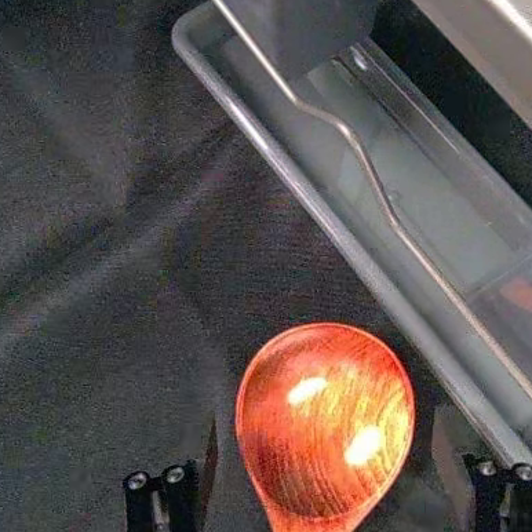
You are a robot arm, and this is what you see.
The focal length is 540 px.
The spoon is approximately 0.062 m in width.
